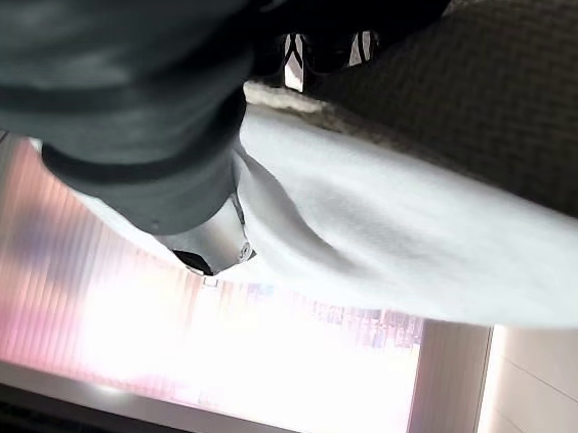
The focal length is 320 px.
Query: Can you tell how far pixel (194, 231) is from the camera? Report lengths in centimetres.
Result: 11.8 cm
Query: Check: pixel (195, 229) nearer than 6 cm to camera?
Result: No
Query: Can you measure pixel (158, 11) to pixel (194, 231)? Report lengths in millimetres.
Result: 73 mm
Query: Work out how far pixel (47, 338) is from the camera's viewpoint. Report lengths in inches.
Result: 71.7 in
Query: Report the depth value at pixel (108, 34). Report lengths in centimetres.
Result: 5.9 cm
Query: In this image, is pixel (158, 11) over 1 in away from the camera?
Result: Yes
